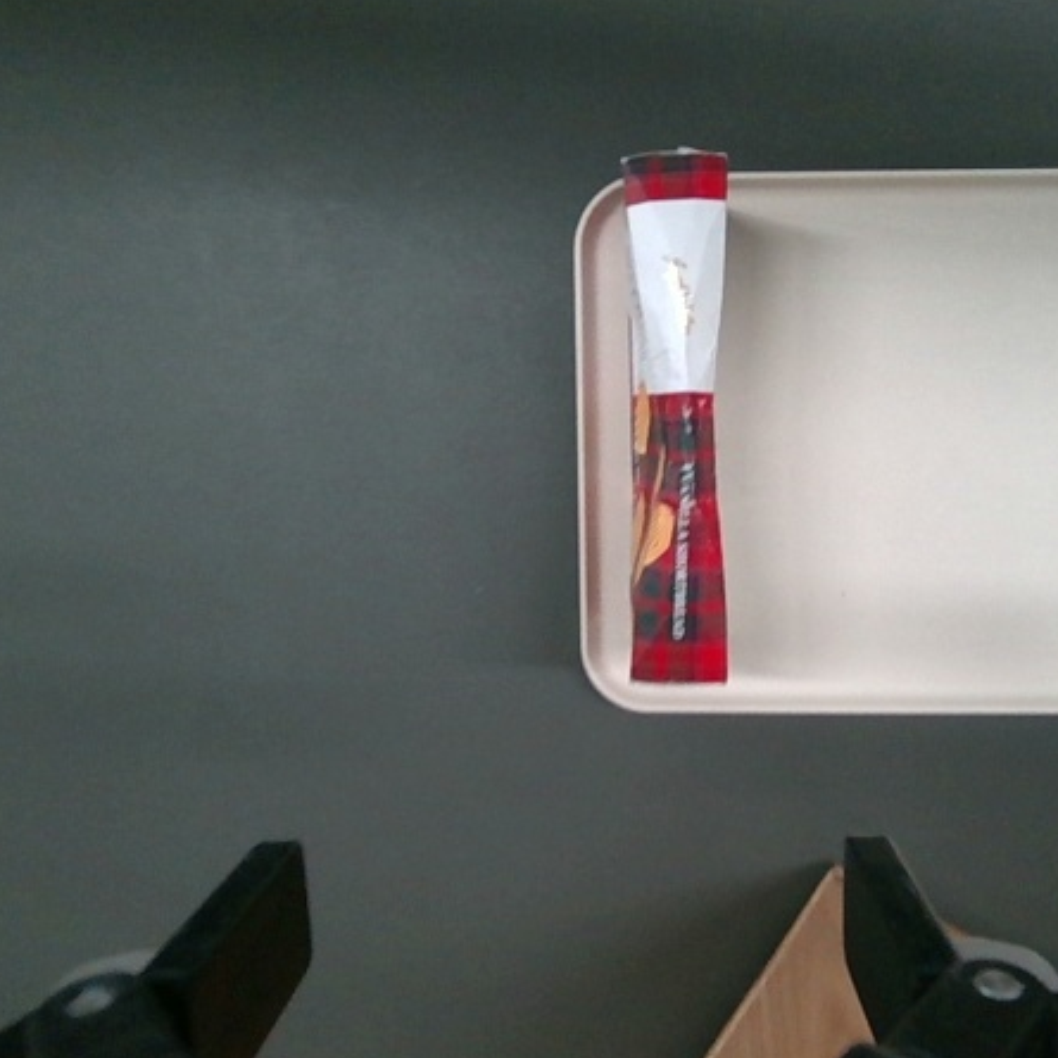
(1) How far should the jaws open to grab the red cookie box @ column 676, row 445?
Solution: 3.3 centimetres
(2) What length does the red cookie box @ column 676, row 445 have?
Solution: 20.7 centimetres
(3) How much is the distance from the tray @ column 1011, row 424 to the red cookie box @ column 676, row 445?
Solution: 19.4 centimetres
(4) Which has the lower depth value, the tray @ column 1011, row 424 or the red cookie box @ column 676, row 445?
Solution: the red cookie box
